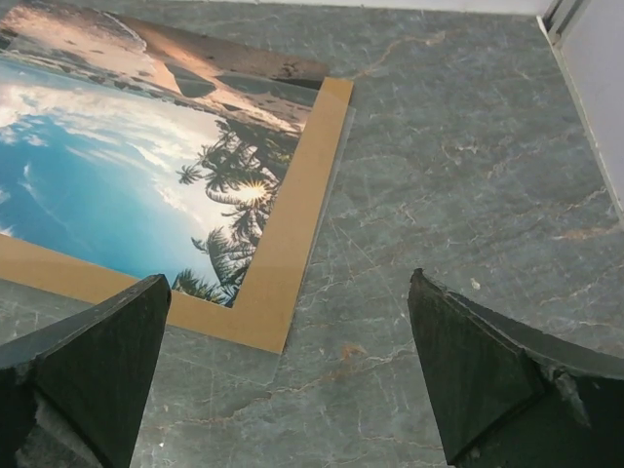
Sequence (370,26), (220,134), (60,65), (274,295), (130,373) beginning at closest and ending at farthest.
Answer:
(130,373) < (274,295) < (220,134) < (60,65) < (370,26)

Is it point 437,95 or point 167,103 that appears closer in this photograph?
point 167,103

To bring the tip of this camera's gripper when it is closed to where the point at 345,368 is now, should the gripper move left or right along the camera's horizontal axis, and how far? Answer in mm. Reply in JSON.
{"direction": "right", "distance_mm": 34}

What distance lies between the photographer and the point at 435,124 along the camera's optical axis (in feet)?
1.477

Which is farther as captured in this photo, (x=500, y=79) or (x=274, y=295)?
(x=500, y=79)

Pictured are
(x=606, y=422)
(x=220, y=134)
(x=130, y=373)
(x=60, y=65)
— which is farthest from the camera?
(x=60, y=65)

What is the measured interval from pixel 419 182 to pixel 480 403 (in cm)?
33.7

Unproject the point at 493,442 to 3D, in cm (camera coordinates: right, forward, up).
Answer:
(3.8, 8.9, -4.3)

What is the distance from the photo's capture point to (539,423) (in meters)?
0.073

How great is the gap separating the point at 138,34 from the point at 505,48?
1.438ft

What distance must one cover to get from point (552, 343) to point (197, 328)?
28.1cm

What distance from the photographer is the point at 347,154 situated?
1.388ft

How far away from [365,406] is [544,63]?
44.7cm

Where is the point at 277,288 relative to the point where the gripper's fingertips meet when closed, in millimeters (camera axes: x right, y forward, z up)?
(-20, 197, -27)

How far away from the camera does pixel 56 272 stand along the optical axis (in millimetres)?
341

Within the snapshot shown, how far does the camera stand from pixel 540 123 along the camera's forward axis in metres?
0.460

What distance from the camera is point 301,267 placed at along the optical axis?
14.01 inches

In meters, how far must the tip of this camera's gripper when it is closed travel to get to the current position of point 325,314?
0.201

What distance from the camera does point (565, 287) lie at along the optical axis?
0.370 metres

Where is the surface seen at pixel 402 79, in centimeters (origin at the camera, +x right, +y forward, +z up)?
(10.1, 48.0, 17.4)

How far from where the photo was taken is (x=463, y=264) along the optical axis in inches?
14.70

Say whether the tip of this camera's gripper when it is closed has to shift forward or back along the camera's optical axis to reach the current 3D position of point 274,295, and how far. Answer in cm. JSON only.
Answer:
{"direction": "forward", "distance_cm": 19.4}

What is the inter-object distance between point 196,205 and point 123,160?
9.2 cm

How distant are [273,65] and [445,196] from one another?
23.8 cm

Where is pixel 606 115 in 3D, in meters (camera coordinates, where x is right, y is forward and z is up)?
(0.321, 0.473, 0.129)

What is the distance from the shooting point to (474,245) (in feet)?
1.258

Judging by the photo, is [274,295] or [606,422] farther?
[274,295]
